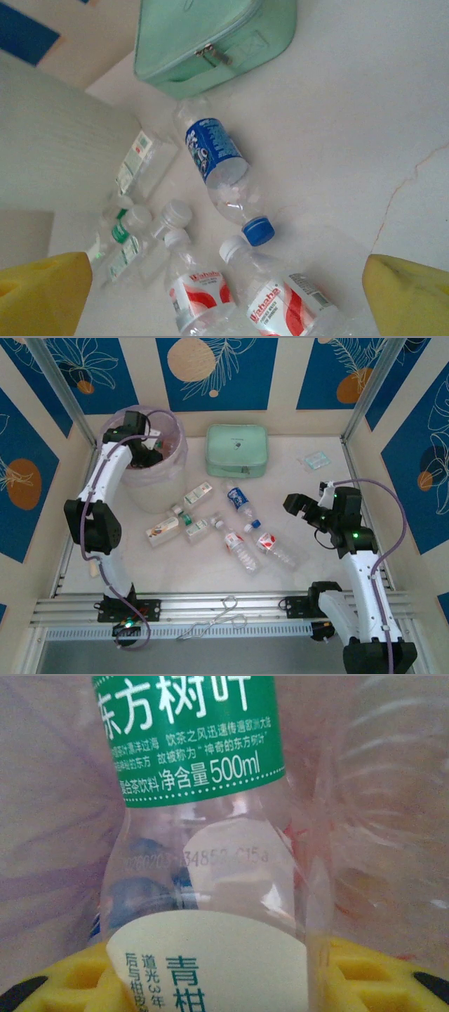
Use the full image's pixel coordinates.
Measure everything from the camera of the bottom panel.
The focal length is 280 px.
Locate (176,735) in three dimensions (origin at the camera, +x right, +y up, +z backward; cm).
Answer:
(-1.1, 2.5, -6.4)

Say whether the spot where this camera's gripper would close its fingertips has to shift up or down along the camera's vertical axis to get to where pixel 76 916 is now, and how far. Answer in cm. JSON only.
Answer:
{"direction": "down", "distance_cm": 4.2}

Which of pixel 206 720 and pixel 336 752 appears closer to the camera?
pixel 206 720

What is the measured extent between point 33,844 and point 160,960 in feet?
0.939

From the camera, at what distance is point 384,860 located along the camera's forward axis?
0.865ft

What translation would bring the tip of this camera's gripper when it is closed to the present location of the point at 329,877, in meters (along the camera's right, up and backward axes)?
(0.100, 0.002, -0.172)

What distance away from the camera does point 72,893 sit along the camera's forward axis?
0.288 meters

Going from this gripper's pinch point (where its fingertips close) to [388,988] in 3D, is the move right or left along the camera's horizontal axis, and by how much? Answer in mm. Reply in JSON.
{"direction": "right", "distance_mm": 32}

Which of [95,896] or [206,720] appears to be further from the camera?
[95,896]

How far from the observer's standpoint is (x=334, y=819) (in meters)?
0.270

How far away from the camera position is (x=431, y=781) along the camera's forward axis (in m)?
0.260

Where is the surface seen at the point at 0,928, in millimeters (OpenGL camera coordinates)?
(-229, -87, -279)

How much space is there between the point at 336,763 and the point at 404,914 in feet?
0.523

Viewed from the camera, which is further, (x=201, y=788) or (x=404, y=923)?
(x=404, y=923)

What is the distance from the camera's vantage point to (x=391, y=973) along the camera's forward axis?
0.200ft

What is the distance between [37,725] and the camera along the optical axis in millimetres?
286

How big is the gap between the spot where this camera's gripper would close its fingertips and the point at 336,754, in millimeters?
239

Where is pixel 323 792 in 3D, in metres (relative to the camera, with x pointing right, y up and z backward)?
(0.097, 0.051, -0.270)

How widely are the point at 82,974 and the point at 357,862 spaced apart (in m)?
0.258

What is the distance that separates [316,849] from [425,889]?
0.109 meters

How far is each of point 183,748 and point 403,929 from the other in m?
0.287

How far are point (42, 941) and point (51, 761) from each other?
7.40 inches

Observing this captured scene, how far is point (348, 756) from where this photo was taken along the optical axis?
0.877ft

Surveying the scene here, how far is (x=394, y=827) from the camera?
26.3 cm

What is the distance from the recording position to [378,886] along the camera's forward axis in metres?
0.264
